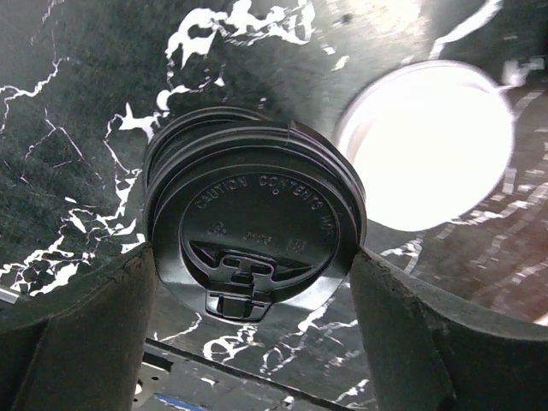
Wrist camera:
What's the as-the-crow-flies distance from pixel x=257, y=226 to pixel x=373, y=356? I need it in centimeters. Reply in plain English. Pixel x=257, y=226 and pixel x=373, y=356 sit about 5.9 centimeters from each other.
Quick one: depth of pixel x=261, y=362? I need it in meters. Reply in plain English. Relative to the camera, pixel x=261, y=362 sits at a depth of 0.302 meters.
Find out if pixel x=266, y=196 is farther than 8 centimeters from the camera yes
